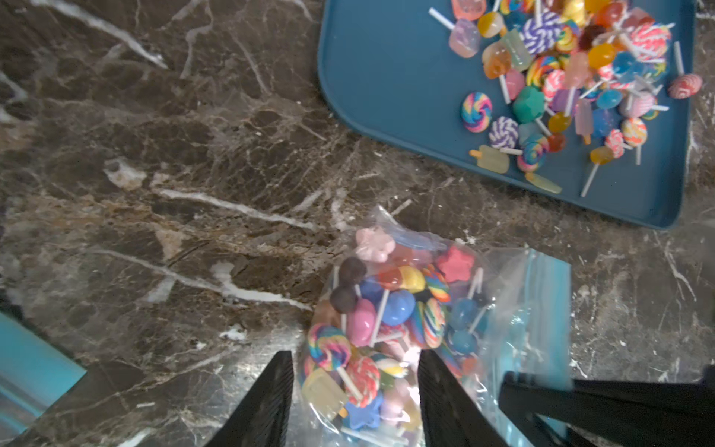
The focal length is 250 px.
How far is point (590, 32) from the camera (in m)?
0.18
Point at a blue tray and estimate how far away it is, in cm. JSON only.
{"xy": [396, 81], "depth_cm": 16.1}
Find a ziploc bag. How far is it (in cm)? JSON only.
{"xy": [450, 300], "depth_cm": 16.4}
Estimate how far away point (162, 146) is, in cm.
12.6
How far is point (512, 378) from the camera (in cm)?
13.8
